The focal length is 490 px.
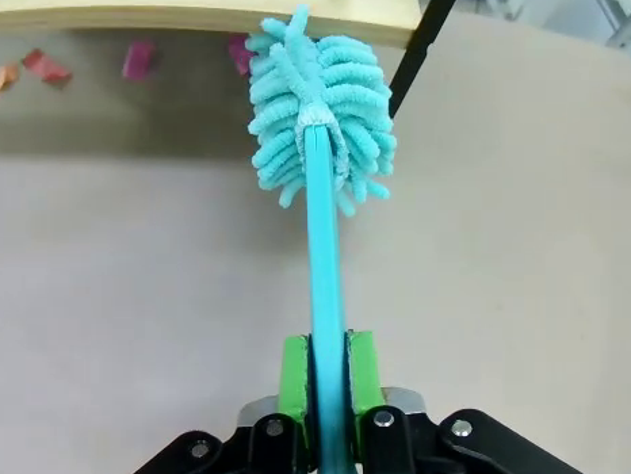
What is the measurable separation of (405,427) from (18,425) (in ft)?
0.879

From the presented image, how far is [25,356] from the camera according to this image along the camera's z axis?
27.3 cm

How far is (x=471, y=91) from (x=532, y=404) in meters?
0.274

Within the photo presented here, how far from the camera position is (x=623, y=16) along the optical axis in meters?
0.779

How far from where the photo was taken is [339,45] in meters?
0.201

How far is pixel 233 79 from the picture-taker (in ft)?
1.237

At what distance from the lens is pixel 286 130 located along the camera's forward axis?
0.202 meters

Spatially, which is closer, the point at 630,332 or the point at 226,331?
the point at 226,331

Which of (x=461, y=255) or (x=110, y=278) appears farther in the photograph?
(x=461, y=255)

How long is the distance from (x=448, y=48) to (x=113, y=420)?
1.385 feet

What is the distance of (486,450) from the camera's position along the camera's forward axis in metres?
0.095

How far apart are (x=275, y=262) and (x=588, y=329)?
0.261 metres

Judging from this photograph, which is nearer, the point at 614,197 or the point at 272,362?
the point at 272,362

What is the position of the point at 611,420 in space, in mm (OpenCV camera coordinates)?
(244, 152, 335)

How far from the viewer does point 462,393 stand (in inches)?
12.62

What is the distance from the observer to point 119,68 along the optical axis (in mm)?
362

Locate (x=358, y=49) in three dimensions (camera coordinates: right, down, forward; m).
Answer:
(0.019, -0.081, 0.202)

